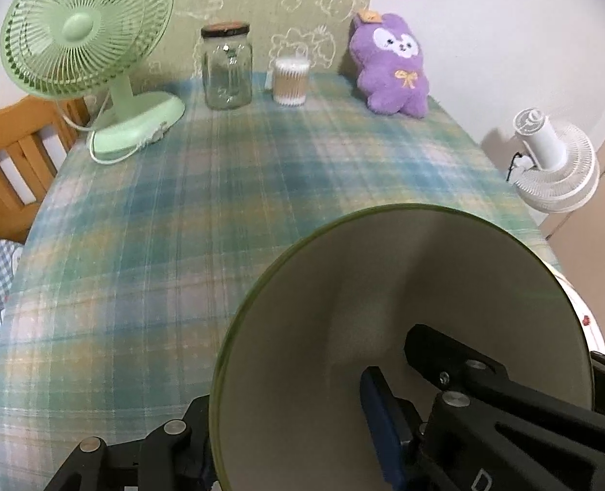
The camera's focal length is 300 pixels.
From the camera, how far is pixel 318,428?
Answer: Roughly 0.097 meters
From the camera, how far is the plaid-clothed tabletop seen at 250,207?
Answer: Roughly 0.305 meters
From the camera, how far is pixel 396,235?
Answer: Roughly 0.104 meters
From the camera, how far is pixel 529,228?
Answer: Roughly 0.344 meters
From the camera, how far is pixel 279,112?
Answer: Roughly 0.438 meters
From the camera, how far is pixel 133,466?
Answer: Roughly 0.053 meters
